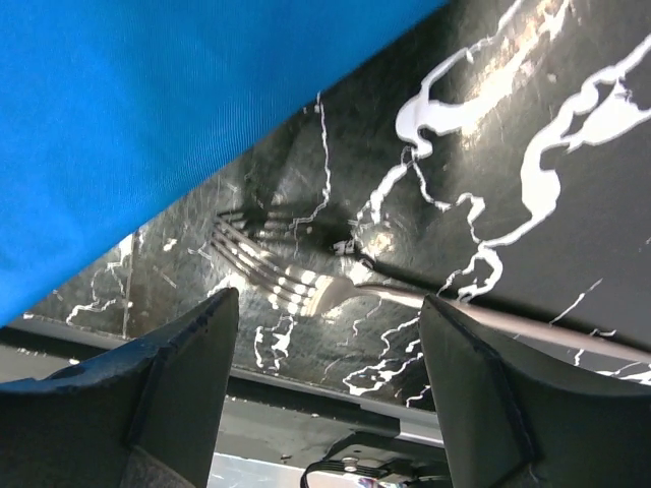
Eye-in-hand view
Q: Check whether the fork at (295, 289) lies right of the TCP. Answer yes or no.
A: no
